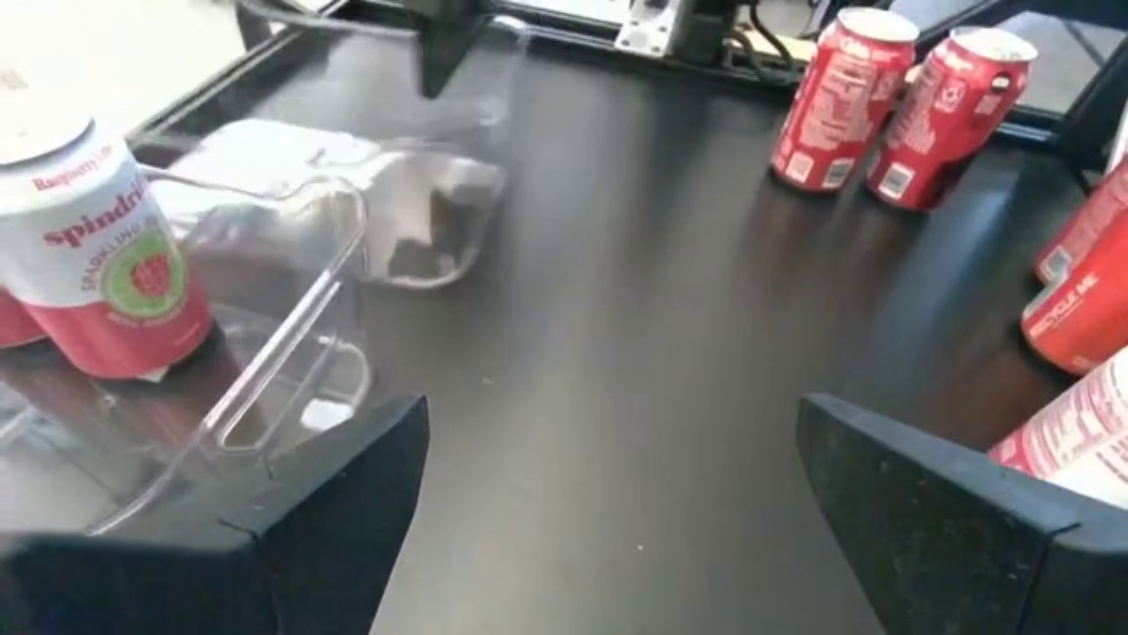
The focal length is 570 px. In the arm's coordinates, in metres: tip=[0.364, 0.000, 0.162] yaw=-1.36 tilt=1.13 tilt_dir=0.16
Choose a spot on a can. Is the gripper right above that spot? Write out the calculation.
Can: at (106, 247)
Spot straight below the gripper: below the picture
Offset right in the picture ≈ -0.195 m
Offset up in the picture ≈ 0.122 m
Picture right, in the arm's axes = (cos(yaw), sin(yaw)) = (cos(-1.36), sin(-1.36)) = (0.209, -0.978)
Picture up, in the arm's axes = (-sin(yaw), cos(yaw)) = (0.978, 0.209)
Move = offset right × picture right + offset up × picture up = -0.195 × (0.209, -0.978) + 0.122 × (0.978, 0.209) = (0.079, 0.216) m
Target = tip + move = (0.364, 0.000) + (0.079, 0.216) = (0.443, 0.216) m
Length of the move = √(0.079² + 0.216²) = 0.230 m
Lined up (within 0.02 m)? 0.230 ≥ 0.02, so no
